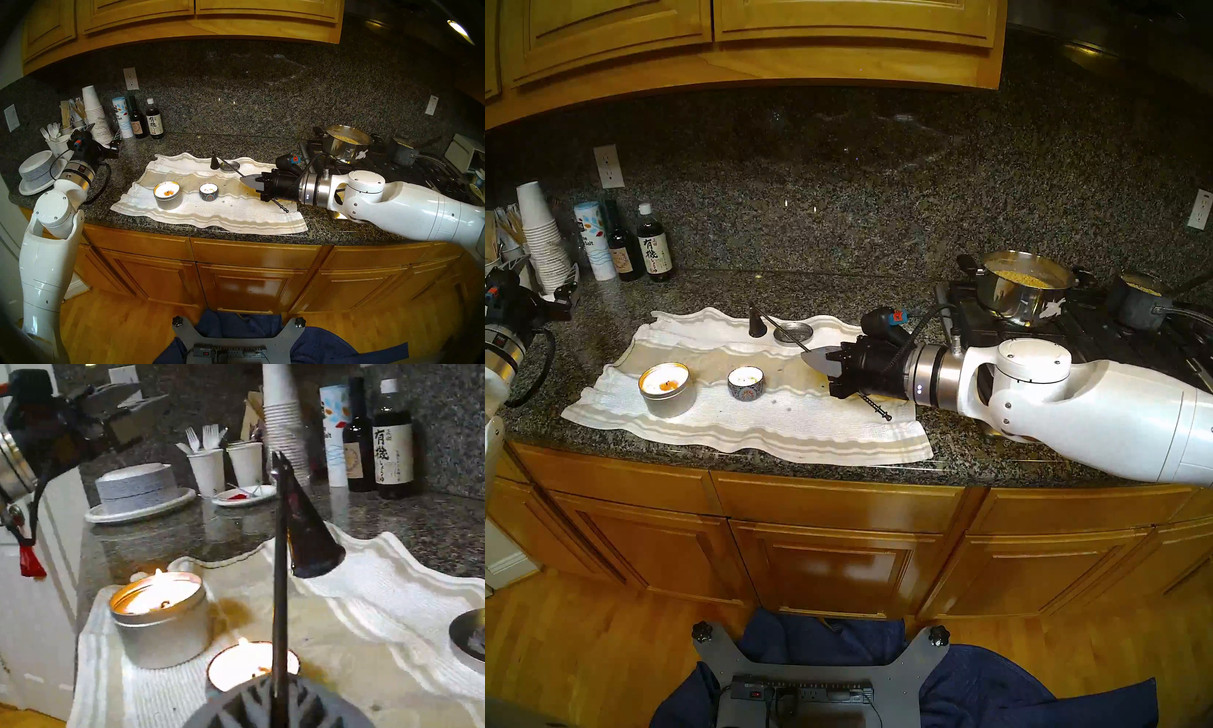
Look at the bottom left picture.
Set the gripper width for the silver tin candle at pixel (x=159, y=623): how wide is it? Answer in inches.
3.0 in
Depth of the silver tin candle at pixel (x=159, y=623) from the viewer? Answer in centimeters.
28.9 cm
